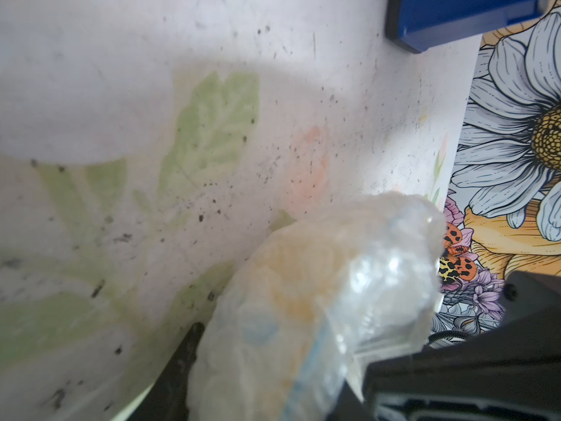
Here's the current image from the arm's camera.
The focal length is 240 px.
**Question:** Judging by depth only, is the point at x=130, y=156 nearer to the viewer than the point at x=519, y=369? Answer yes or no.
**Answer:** Yes

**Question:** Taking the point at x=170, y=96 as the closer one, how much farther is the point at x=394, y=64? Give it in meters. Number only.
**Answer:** 0.109

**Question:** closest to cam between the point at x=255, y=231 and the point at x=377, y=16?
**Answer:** point at x=255, y=231

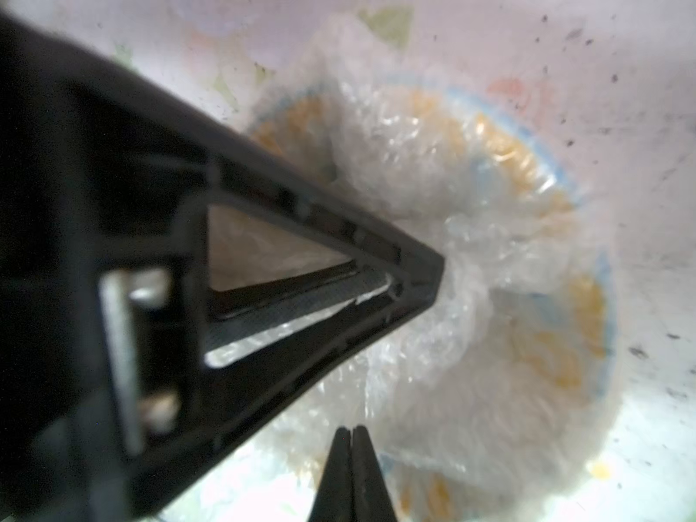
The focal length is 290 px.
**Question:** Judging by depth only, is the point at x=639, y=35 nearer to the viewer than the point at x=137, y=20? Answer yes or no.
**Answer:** Yes

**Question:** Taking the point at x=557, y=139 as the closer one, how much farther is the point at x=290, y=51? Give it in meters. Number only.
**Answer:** 0.030

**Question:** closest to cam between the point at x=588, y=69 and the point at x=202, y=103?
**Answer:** point at x=588, y=69

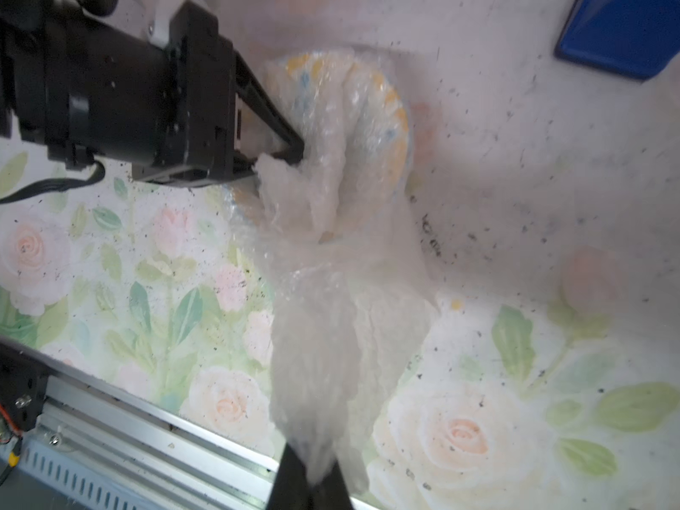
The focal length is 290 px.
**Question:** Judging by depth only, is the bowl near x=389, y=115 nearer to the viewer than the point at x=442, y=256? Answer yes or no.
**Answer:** Yes

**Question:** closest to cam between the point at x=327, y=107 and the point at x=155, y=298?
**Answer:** point at x=327, y=107

